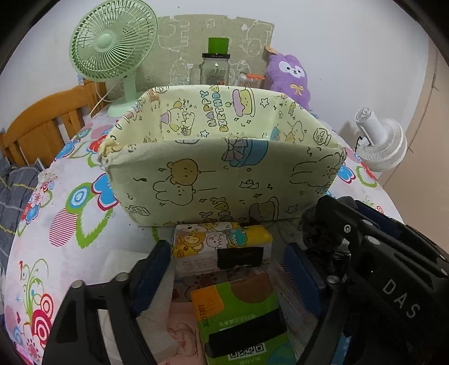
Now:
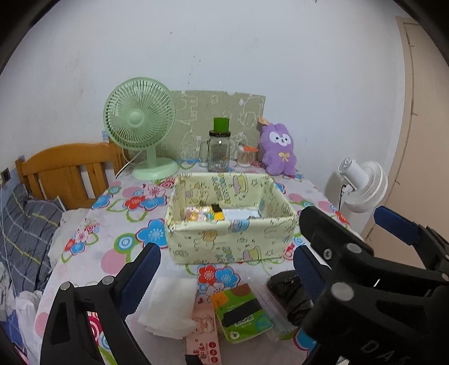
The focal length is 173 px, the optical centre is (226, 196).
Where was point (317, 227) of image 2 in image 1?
on the gripper
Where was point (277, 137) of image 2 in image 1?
[288, 68]
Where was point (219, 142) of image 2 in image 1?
[215, 65]
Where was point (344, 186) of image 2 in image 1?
[360, 138]
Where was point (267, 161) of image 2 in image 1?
hidden
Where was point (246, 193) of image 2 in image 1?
[252, 118]
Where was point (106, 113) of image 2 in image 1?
[72, 46]
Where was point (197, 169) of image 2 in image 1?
hidden
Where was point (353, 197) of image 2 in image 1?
[369, 153]
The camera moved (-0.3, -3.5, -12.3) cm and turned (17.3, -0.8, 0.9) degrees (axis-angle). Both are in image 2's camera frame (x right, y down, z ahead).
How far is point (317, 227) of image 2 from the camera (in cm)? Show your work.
In image 1: it moves with the camera, so can't triangulate
Depth by eye ≈ 8.1 cm
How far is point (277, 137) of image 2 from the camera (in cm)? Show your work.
In image 1: (288, 68)
Lens distortion: too large to triangulate
Depth by eye ≈ 60.4 cm
